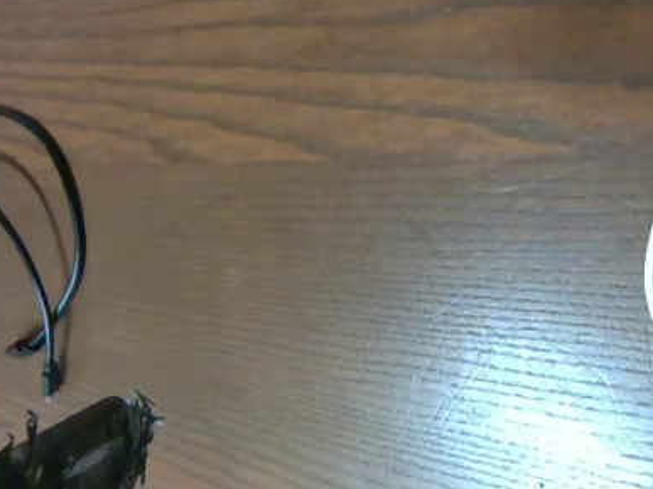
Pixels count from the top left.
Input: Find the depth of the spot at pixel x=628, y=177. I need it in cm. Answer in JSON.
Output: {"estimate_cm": 16.8}
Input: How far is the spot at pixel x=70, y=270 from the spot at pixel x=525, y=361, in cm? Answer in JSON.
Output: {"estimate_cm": 27.6}
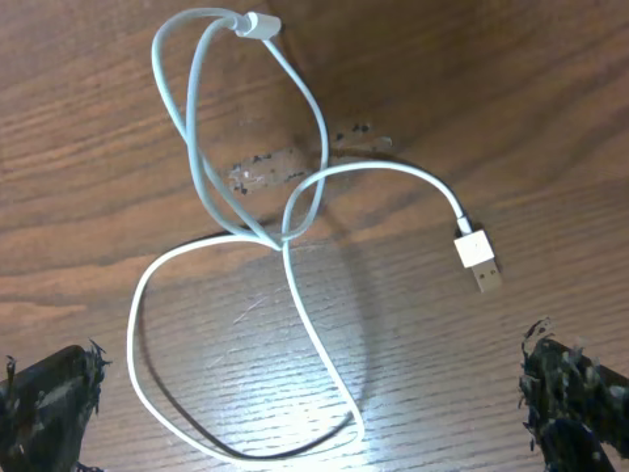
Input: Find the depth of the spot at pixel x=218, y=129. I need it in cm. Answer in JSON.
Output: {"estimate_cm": 20.9}
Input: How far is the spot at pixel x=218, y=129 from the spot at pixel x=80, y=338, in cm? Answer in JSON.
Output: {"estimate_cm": 13.6}
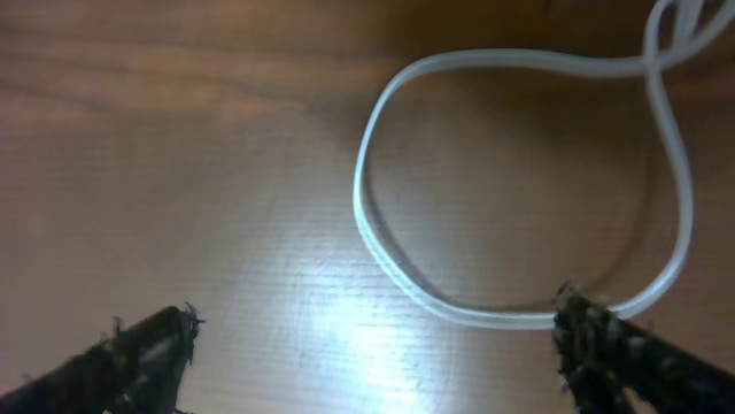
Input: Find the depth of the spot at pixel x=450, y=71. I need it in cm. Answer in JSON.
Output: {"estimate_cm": 15.8}
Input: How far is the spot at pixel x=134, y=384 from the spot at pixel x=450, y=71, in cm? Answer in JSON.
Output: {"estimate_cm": 15.0}
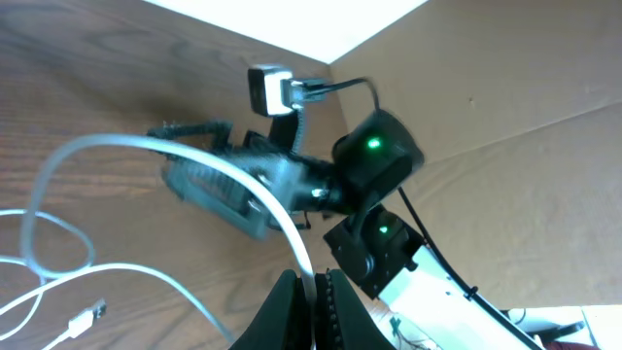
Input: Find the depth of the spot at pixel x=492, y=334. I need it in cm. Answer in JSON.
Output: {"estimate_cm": 27.7}
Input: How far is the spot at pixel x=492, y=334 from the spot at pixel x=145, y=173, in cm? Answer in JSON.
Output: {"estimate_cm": 48.3}
